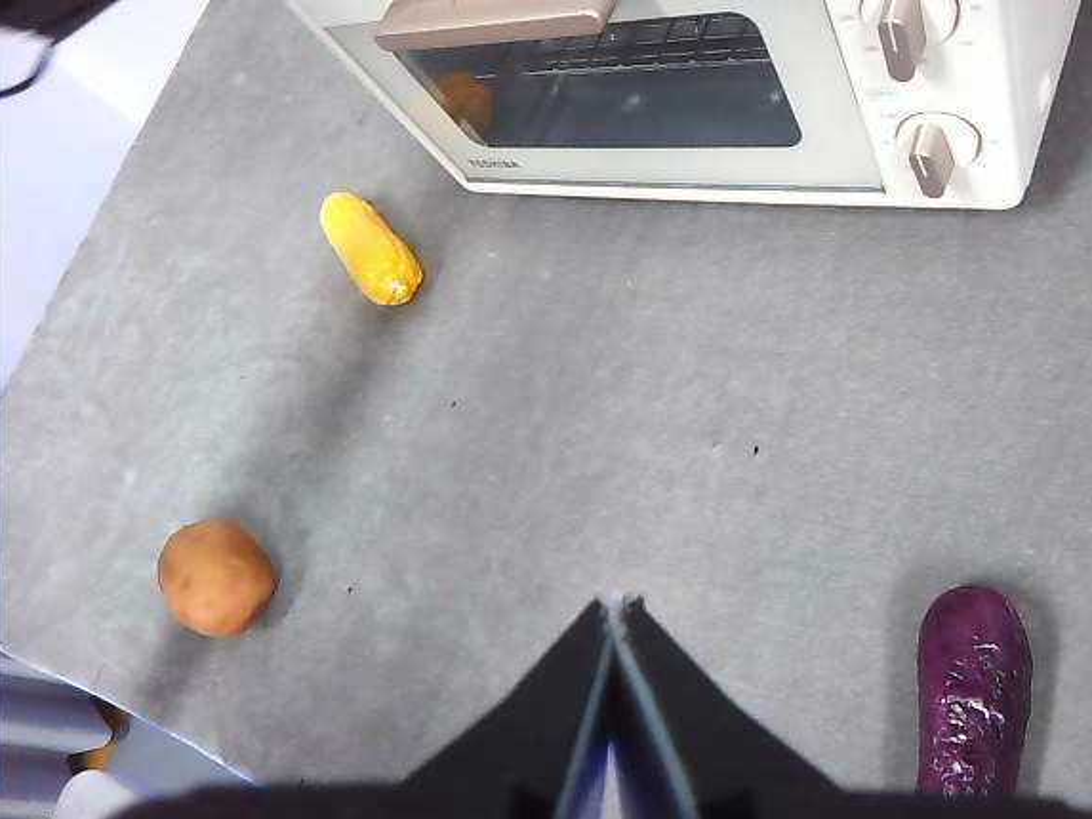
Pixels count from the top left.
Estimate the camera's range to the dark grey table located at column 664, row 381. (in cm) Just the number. 50.6
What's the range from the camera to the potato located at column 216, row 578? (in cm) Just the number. 54.0
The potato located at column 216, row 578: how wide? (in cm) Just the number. 8.0
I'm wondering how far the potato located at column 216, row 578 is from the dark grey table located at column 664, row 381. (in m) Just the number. 0.306
